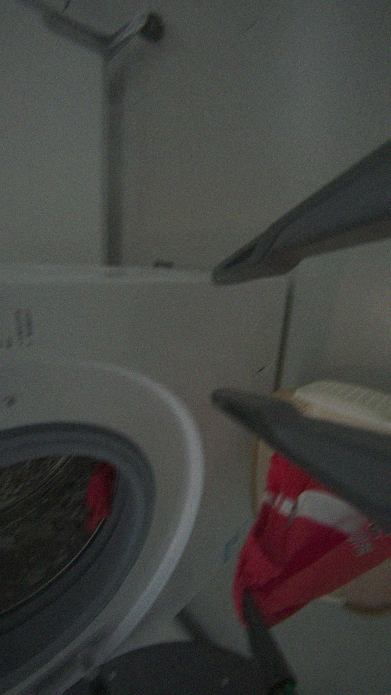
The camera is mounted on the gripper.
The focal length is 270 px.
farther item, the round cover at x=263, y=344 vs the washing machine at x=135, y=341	the round cover
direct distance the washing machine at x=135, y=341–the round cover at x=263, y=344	24.4 cm
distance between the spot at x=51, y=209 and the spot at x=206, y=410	67.1 cm
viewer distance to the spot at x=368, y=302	41.3 cm
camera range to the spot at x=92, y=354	24.2 cm
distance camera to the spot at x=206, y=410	37.6 cm
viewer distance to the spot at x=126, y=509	37.4 cm
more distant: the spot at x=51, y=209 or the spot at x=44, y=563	the spot at x=51, y=209
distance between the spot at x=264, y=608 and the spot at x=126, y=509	21.6 cm
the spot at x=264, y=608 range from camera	24.3 cm
